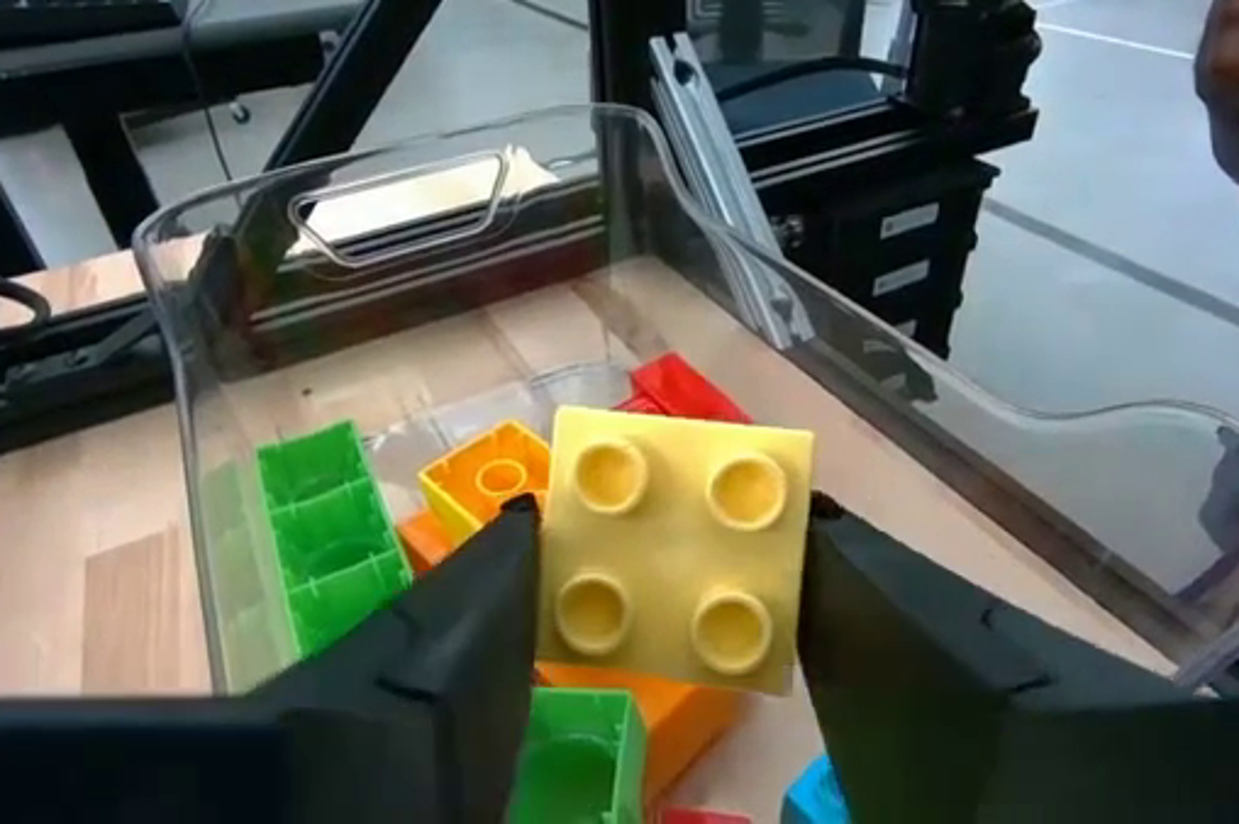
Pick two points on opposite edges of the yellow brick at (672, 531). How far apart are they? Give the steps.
Actual size: about 3.2 cm
Opposite edges: (657, 674), (685, 417)
Apparent size = sqrt((685 - 657)^2 + (674 - 417)^2) = 259 px
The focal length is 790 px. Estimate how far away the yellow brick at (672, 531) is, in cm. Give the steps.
Distance = focal length * actual size / apparent size = 790 * 3.2 / 259 = 9.8 cm
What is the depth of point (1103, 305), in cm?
176.3
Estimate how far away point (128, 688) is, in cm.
22.8
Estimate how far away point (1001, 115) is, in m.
0.48
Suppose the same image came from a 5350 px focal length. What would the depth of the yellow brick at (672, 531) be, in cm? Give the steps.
Distance = focal length * actual size / apparent size = 5350 * 3.2 / 259 = 66.1 cm
